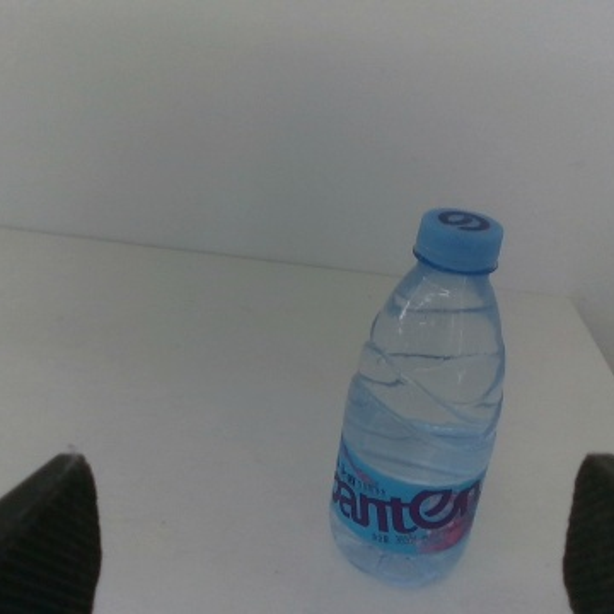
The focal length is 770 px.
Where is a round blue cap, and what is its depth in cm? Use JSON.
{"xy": [459, 237], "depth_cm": 28.1}
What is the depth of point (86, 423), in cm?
42.7
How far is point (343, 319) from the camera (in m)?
0.58
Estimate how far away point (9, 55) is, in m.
0.59
